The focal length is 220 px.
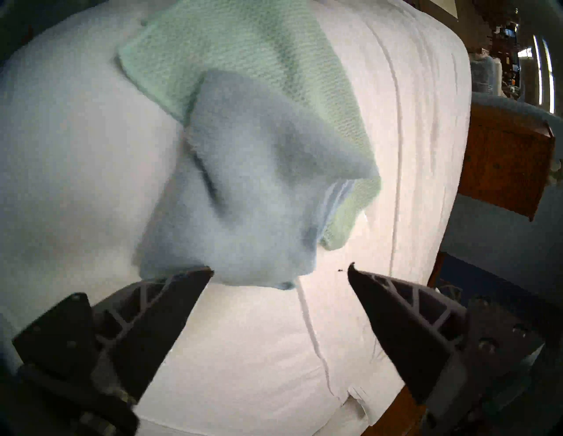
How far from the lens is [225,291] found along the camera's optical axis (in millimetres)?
177

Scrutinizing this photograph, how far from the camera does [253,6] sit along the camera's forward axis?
0.440 feet

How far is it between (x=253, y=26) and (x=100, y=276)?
19.7cm

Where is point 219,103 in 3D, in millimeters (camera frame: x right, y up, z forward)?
(-34, 63, 117)

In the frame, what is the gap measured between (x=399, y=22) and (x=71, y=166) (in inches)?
17.05

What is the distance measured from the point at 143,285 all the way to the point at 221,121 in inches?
3.65

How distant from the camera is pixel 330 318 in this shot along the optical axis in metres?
0.332

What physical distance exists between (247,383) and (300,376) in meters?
0.142

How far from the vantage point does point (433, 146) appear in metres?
0.384

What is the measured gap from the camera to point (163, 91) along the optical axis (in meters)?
0.114

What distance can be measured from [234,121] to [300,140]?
42 millimetres

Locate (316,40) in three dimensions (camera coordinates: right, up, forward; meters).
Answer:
(0.031, 0.143, 0.160)

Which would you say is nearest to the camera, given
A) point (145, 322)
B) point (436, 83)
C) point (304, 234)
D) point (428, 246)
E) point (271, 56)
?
point (145, 322)

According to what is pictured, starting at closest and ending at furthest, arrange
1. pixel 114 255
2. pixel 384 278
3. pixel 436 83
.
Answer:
pixel 384 278, pixel 114 255, pixel 436 83

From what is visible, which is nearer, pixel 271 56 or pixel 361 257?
pixel 271 56

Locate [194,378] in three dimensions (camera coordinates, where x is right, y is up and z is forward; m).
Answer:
(-0.081, -0.160, 0.184)

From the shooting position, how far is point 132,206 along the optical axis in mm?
117

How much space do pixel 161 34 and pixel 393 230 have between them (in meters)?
0.430

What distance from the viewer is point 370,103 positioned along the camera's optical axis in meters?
0.235

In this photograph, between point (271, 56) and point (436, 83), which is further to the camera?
point (436, 83)

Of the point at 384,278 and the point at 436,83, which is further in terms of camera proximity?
the point at 436,83

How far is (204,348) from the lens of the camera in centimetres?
18.1

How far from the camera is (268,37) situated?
0.465 ft
